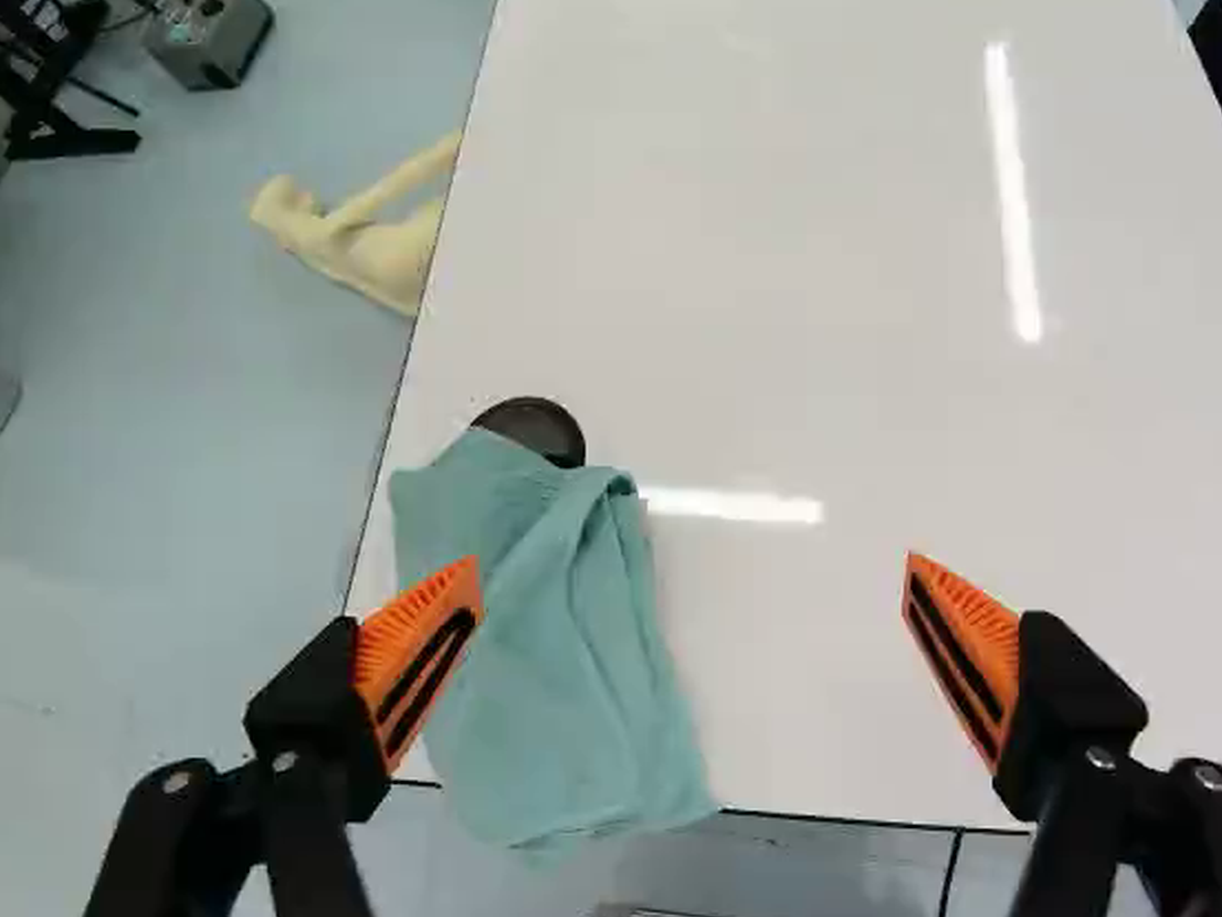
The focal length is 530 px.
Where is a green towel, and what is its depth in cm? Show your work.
Location: (557, 663)
Edge pixels: (480, 413), (585, 836)
Span in pixels = sqrt((585 - 480)^2 + (836 - 413)^2) = 436 px
Real span ≈ 23.4 cm
Depth = focal length * real span / span in pixels = 530 * 23.4 / 436 = 28.4 cm
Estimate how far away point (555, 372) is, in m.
0.343
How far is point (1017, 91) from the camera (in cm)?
39.6
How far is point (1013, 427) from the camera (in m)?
0.309
